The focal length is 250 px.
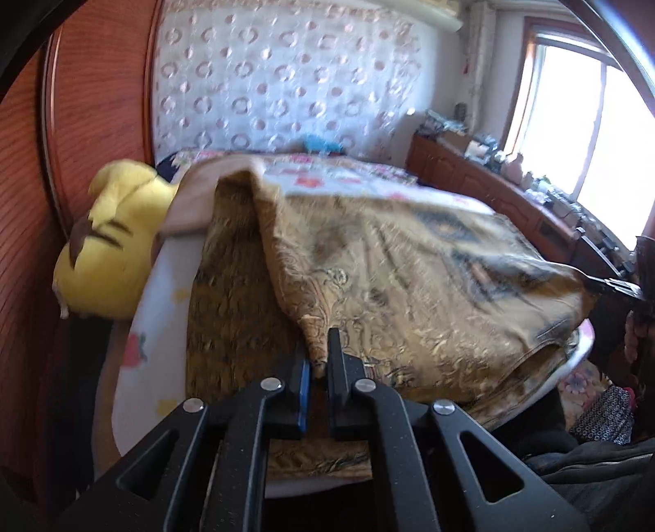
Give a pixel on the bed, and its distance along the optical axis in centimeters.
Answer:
(160,327), 16.3 centimeters

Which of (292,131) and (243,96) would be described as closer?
(243,96)

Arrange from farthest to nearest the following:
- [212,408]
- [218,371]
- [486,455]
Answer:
[218,371] > [212,408] > [486,455]

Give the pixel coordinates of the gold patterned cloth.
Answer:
(409, 278)

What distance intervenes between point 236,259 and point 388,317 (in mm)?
143

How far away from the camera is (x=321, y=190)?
39.3cm

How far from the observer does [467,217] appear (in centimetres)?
42.3

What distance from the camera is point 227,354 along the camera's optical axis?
161 millimetres

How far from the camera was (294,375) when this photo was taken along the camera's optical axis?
3.30 inches

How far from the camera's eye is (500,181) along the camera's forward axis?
130.7 cm

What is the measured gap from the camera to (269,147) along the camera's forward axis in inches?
76.93

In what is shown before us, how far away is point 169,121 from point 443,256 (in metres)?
2.30

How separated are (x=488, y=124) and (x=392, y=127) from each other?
0.94 meters

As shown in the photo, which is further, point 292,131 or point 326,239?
point 292,131

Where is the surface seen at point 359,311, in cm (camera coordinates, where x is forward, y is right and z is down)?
(19.5, 3.0, 2.9)

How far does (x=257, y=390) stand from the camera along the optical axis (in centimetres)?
7.3

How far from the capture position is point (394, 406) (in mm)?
65

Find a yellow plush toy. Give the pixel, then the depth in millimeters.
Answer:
[111, 254], 326 millimeters

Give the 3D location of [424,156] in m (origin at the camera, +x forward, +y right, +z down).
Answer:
(2.023, 0.961, -1.100)

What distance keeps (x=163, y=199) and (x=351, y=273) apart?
1.614 ft

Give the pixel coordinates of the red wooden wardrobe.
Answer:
(94,102)
